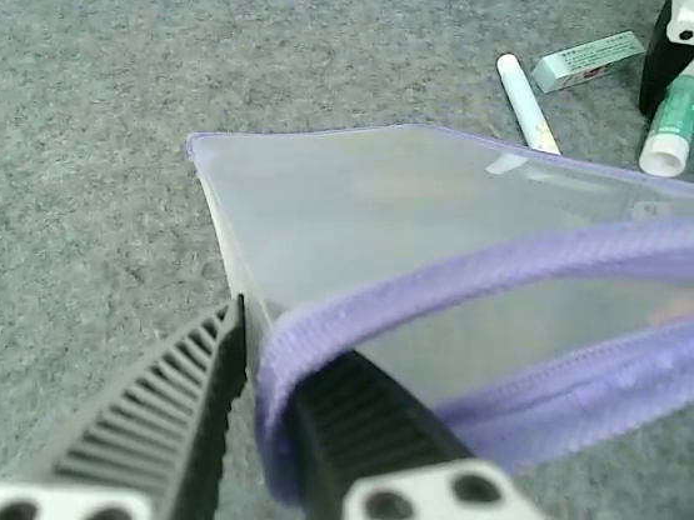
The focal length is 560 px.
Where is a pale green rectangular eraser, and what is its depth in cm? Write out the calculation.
Position in the image: (578, 64)
Opposite edges: (533, 78), (642, 45)
Span in pixels = √((642 − 533)² + (78 − 45)²) = 114 px
Physical span ≈ 6.3 cm
Distance = focal length × physical span / span in pixels = 560 × 6.3 / 114 = 30.9 cm
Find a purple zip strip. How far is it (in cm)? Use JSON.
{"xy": [309, 338], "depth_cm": 10.3}
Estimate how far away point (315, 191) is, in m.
0.255
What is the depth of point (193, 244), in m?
0.276
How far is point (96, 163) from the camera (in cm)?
29.8
